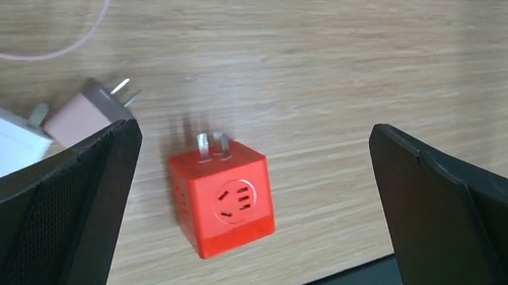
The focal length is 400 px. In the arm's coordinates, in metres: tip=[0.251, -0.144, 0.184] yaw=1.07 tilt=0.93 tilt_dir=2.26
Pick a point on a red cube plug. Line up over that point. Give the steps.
Red cube plug: at (222, 184)
Going straight down, the gripper lands at: (153, 100)
Offset right in the picture: about 0.032 m
Offset up in the picture: about -0.053 m
Picture right, in the arm's axes = (cos(yaw), sin(yaw)) = (cos(1.07), sin(1.07)) = (0.480, 0.877)
Picture up, in the arm's axes = (-sin(yaw), cos(yaw)) = (-0.877, 0.480)
Move = offset right * picture right + offset up * picture up = 0.032 * (0.480, 0.877) + (-0.053) * (-0.877, 0.480) = (0.062, 0.003) m
Goal = tip + move = (0.251, -0.144) + (0.062, 0.003) = (0.313, -0.141) m
Distance to move = sqrt(0.062^2 + 0.003^2) = 0.062 m
Lined up already (within 0.02 m)? 0.062 >= 0.02, so no
